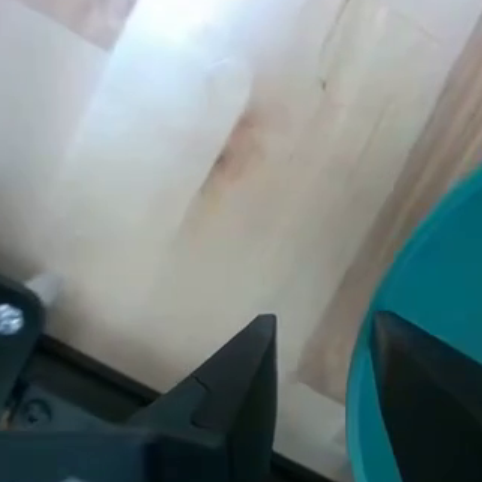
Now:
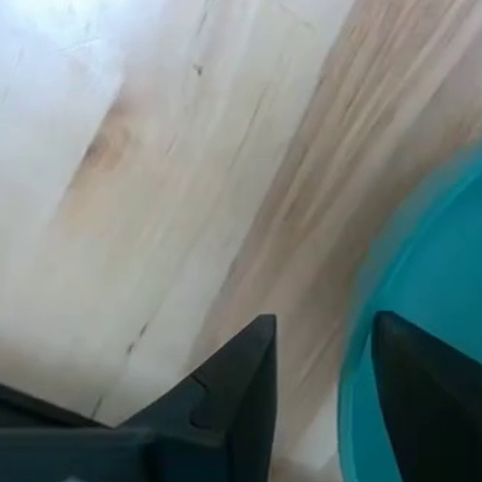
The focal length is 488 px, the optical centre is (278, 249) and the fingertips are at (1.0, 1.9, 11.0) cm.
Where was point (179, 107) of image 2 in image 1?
[303, 120]
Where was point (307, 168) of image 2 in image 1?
[426, 179]
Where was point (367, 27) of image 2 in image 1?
out of view
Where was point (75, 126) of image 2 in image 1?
[205, 139]
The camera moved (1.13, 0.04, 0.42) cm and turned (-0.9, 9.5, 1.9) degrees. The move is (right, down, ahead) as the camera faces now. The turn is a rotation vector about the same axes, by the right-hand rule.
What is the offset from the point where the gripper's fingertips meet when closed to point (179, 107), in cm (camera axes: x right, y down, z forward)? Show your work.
Match in image 1: (303, 120)
Lens distortion: small
Corrected for the turn = (303, 120) rotated by (0.9, -9.5, -1.9) degrees = (217, 112)
Shift in x = 217 - 179 = 38 px
Pixels from centre = 217 - 278 = -61 px
Depth = (focal length * move right - pixels from centre * move ahead) / shift = (488 * 1.13 - (-61) * 0.42) / 38 = (551.44 - (-25.62)) / 38 = 577.06 / 38 = 15.2 cm
Right of the camera = (x - centre x) * depth / focal length = (179 - 278) * 15.2 / 488 = -3.1 cm
Down from the camera = (y - centre y) * depth / focal length = (107 - 249) * 15.2 / 488 = -4.4 cm
Offset = (right, down, depth) - fingertips = (-3.1, -4.4, 15.2) - (1.0, 1.9, 11.0) = (-4.1, -6.3, 4.2) cm
Between the fingers? no
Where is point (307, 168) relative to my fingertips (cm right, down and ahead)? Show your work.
Match in image 1: (426, 179)
Lens distortion: small
Corrected for the turn = (426, 179) rotated by (0.9, -9.5, -1.9) degrees = (339, 170)
Shift in x = 339 - 307 = 32 px
Pixels from centre = 339 - 278 = 61 px
Depth = (focal length * move right - pixels from centre * move ahead) / shift = (488 * 1.13 - 61 * 0.42) / 32 = (551.44 - 25.62) / 32 = 525.82 / 32 = 16.4 cm
Right of the camera = (x - centre x) * depth / focal length = (307 - 278) * 16.4 / 488 = 1.0 cm
Down from the camera = (y - centre y) * depth / focal length = (168 - 249) * 16.4 / 488 = -2.7 cm
Offset = (right, down, depth) - fingertips = (1.0, -2.7, 16.4) - (1.0, 1.9, 11.0) = (0.0, -4.6, 5.4) cm
Between the fingers? no
